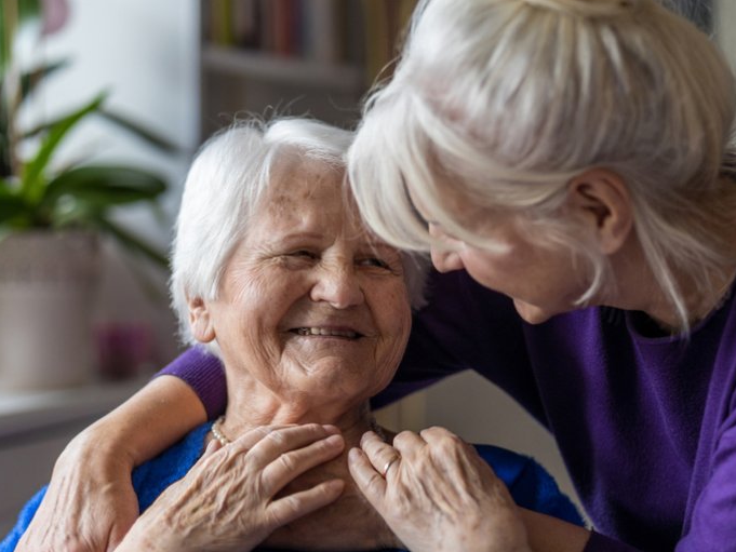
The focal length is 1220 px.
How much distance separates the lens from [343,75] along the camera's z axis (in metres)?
2.71

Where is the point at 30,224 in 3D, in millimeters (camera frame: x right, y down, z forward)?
(-557, -86, 2034)

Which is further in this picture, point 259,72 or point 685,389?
point 259,72

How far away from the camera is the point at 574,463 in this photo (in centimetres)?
135

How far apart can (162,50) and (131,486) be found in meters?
1.32

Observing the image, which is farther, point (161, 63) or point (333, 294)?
point (161, 63)

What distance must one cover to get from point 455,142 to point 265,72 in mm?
1588

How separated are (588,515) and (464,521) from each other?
372 mm

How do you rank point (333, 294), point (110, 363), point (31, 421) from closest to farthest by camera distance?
point (333, 294)
point (31, 421)
point (110, 363)

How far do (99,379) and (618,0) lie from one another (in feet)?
4.77

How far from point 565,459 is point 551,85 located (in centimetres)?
56

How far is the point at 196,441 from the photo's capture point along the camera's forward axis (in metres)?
1.33

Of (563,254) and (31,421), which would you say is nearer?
(563,254)

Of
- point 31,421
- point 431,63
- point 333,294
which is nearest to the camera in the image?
point 431,63

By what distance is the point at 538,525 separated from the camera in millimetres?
1071

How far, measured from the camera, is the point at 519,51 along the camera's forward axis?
943 millimetres

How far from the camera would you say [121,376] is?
222 cm

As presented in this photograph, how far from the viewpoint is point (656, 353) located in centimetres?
113

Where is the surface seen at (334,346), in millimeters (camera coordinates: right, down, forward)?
(-34, 71, 1233)

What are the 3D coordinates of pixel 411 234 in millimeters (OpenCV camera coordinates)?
(37, -35, 1037)

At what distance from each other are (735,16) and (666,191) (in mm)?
2611

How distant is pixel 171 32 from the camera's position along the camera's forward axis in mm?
2359

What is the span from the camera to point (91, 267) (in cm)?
208
